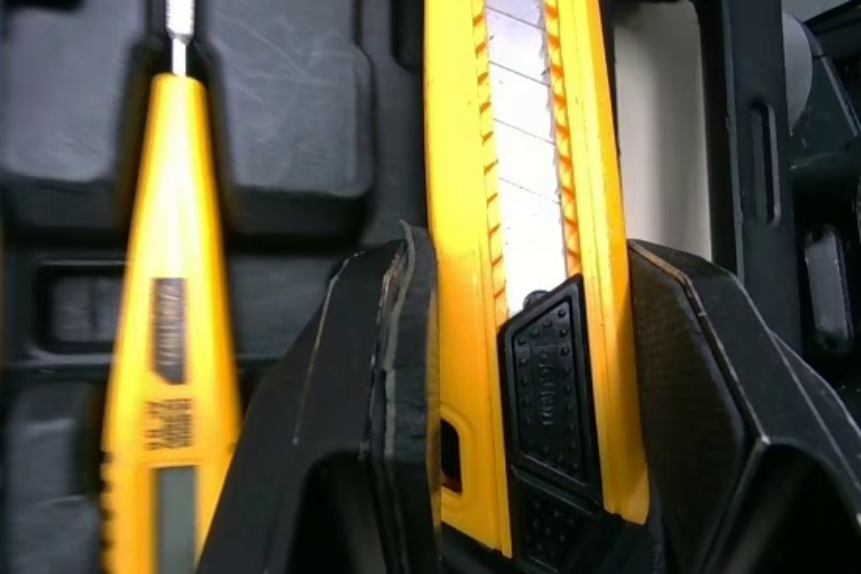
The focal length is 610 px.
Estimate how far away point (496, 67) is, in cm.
10.5
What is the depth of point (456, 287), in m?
0.099
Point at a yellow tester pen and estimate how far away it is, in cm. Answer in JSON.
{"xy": [161, 395], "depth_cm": 8.3}
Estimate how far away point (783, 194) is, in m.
0.121
